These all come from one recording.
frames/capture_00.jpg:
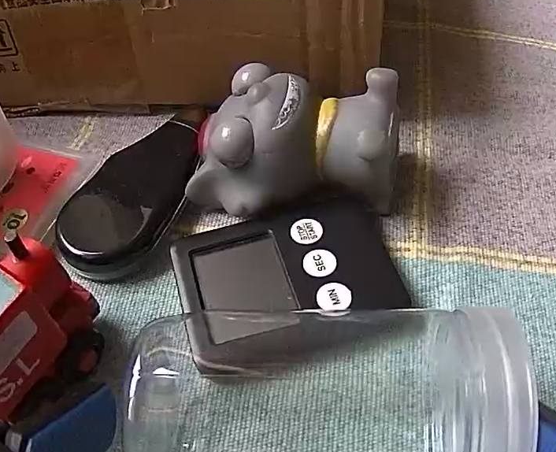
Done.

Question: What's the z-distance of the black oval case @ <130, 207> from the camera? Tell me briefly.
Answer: It's 20.4 cm away.

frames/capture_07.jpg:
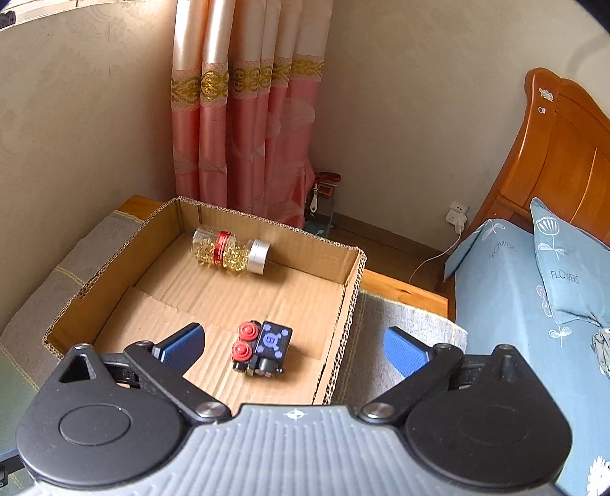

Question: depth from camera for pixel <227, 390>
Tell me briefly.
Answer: Looks like 24.5 cm.

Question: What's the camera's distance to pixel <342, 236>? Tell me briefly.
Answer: Estimated at 127.9 cm.

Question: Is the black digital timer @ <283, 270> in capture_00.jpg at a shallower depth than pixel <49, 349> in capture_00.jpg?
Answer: No

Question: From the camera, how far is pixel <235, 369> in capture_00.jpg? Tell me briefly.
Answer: Looks like 12.7 cm.

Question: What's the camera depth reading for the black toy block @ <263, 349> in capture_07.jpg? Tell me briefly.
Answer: It's roughly 24.7 cm from the lens.

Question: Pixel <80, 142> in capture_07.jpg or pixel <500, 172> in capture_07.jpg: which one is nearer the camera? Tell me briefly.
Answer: Pixel <80, 142> in capture_07.jpg, it seems.

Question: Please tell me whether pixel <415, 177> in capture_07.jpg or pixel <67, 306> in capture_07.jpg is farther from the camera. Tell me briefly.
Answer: Looks like pixel <415, 177> in capture_07.jpg.

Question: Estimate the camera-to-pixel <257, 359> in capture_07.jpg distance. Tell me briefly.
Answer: Roughly 24.5 cm.

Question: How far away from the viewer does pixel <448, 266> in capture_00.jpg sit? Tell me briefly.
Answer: Pixel <448, 266> in capture_00.jpg sits about 19.5 cm away.

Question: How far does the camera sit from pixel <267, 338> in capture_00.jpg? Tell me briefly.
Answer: About 13.1 cm from the camera.

